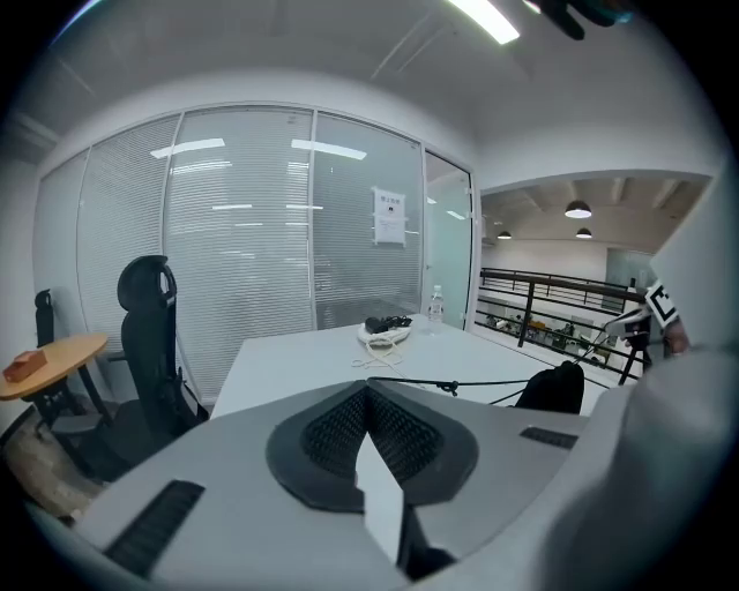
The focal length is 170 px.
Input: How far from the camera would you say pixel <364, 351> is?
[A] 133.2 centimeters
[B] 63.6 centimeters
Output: [B]
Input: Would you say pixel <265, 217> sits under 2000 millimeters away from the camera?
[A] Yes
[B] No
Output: [A]
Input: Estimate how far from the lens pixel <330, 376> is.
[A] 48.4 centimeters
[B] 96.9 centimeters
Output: [A]
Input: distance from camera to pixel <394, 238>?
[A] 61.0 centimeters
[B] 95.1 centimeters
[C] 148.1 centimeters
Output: [C]
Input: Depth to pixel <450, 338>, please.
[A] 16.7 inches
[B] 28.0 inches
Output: [B]
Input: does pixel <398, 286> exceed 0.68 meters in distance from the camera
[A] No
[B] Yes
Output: [B]
